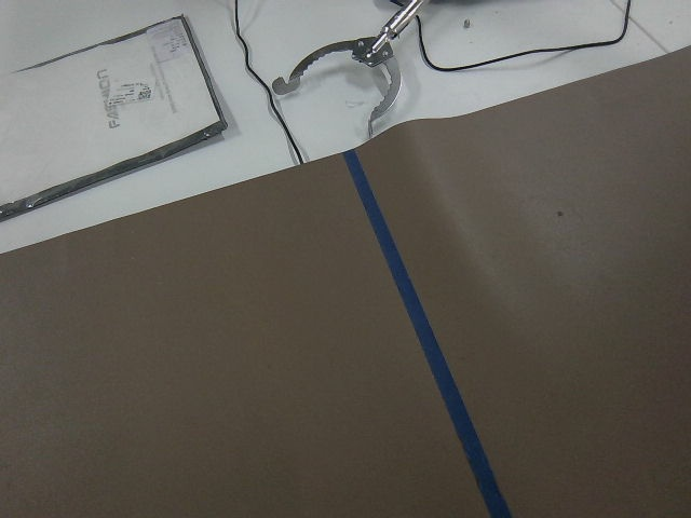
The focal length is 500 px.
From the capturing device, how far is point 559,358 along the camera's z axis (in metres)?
0.30

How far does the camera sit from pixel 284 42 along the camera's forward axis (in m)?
0.67

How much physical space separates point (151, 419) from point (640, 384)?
0.29 metres

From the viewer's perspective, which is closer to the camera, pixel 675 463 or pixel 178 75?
pixel 675 463

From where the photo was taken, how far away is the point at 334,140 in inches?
21.96

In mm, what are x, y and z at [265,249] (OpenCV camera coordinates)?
(-58, -9, 362)

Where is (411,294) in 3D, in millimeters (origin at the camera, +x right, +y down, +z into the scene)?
(43, 21, 330)

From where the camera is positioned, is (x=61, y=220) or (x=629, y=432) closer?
(x=629, y=432)

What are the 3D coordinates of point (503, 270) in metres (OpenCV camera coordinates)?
(0.104, 0.006, 0.331)

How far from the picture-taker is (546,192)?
36.0 centimetres

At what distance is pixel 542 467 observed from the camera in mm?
266

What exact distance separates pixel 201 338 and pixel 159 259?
76 mm

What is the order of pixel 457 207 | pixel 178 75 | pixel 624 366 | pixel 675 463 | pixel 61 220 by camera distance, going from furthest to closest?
pixel 178 75 > pixel 61 220 > pixel 457 207 > pixel 624 366 > pixel 675 463

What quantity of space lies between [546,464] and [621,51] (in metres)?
0.52

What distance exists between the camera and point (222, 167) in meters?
0.56

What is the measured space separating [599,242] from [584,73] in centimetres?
33.0

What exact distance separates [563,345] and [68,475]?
0.30 m

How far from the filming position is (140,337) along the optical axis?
33.7 cm

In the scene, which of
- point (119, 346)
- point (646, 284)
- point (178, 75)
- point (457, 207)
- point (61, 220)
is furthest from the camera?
point (178, 75)

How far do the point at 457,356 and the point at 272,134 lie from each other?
37.1 cm

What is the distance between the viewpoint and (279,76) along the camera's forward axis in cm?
63.0

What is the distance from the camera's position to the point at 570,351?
0.30 m
